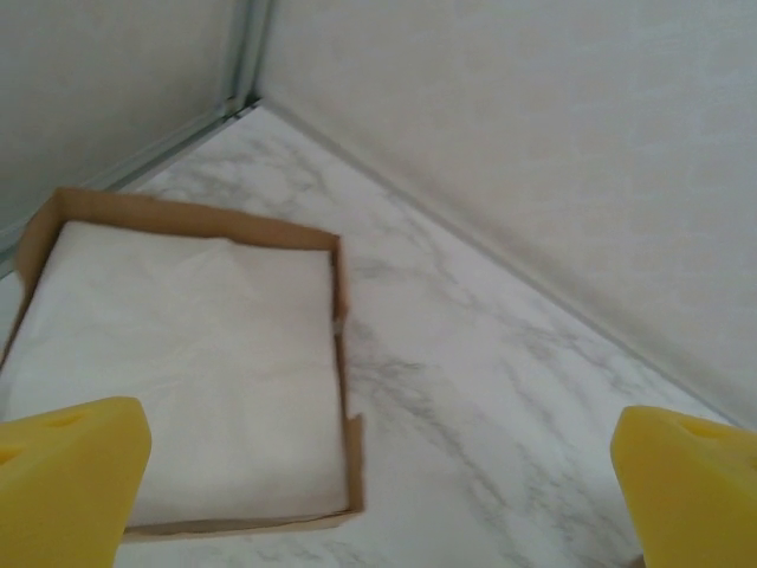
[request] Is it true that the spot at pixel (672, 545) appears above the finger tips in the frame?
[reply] No.
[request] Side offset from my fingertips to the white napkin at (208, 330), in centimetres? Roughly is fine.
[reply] Around 12 cm left.
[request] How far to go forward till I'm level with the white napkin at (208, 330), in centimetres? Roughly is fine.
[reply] Still 18 cm.
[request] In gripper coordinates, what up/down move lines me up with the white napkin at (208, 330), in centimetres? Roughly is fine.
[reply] The gripper should go 11 cm down.
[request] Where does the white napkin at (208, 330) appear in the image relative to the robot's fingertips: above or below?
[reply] The white napkin at (208, 330) appears above the robot's fingertips in the image.
